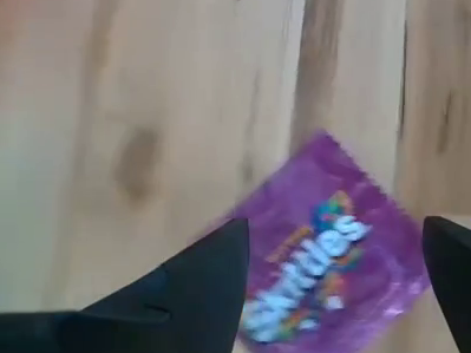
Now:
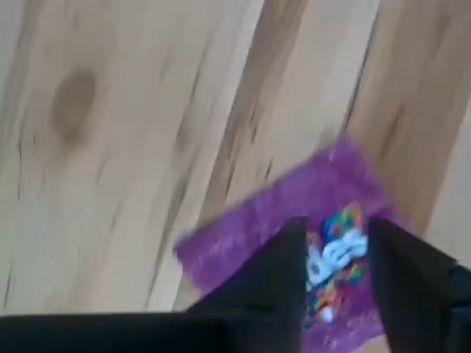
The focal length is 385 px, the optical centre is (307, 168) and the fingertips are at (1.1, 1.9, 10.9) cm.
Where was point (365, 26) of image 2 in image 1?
[397, 41]
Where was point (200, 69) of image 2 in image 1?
[254, 109]
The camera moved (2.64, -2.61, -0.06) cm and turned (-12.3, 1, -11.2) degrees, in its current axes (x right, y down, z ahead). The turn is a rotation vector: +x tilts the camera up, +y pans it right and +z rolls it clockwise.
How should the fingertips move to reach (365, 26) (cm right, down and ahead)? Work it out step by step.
Same point in image 1: (397, 41)
Lens distortion: small
Corrected for the turn = (397, 41) rotated by (12.3, -1, 11.2) degrees = (432, -36)
Parallax in x = 432 − 365 = 67 px
Pixels from centre = 432 − 307 = 125 px
Depth = (focal length × move right − pixels from centre × move ahead) / parallax = (385 × 2.64 − 125 × (-0.06)) / 67 = (1016.4 − (-7.5)) / 67 = 1023.9 / 67 = 15.3 cm
Right of the camera = (x − centre x) × depth / focal length = (365 − 307) × 15.3 / 385 = 2.3 cm
Down from the camera = (y − centre y) × depth / focal length = (26 − 168) × 15.3 / 385 = -5.6 cm
Offset = (right, down, depth) − fingertips = (2.3, -5.6, 15.3) − (1.1, 1.9, 10.9) = (1.2, -7.5, 4.4) cm
Between the fingers? no
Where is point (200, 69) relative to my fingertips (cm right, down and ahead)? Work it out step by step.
Same point in image 1: (254, 109)
Lens distortion: small
Corrected for the turn = (254, 109) rotated by (12.3, -1, 11.2) degrees = (265, 10)
Parallax in x = 265 − 200 = 65 px
Pixels from centre = 265 − 307 = -42 px
Depth = (focal length × move right − pixels from centre × move ahead) / parallax = (385 × 2.64 − (-42) × (-0.06)) / 65 = (1016.4 − 2.52) / 65 = 1013.88 / 65 = 15.6 cm
Right of the camera = (x − centre x) × depth / focal length = (200 − 307) × 15.6 / 385 = -4.3 cm
Down from the camera = (y − centre y) × depth / focal length = (69 − 168) × 15.6 / 385 = -4.0 cm
Offset = (right, down, depth) − fingertips = (-4.3, -4.0, 15.6) − (1.1, 1.9, 10.9) = (-5.4, -5.9, 4.7) cm
Between the fingers? no
